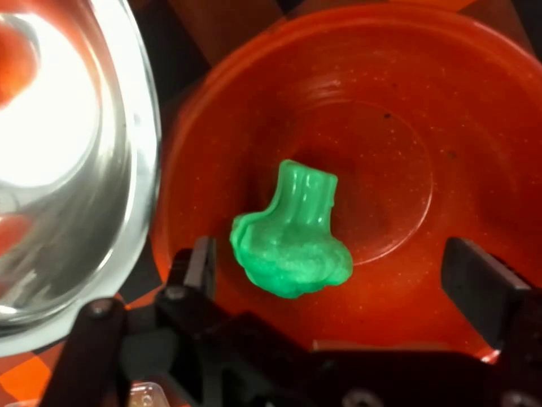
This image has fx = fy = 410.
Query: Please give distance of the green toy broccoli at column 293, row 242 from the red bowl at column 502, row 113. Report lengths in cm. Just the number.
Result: 9.2
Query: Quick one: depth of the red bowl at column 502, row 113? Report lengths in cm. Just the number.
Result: 15.7
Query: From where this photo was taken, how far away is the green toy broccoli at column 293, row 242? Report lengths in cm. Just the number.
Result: 17.6
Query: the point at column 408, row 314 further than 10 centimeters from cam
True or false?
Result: true
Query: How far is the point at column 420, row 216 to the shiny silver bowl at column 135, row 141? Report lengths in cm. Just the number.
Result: 14.4
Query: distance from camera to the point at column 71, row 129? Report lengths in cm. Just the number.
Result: 20.7
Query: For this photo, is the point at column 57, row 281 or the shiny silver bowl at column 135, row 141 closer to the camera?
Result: shiny silver bowl at column 135, row 141
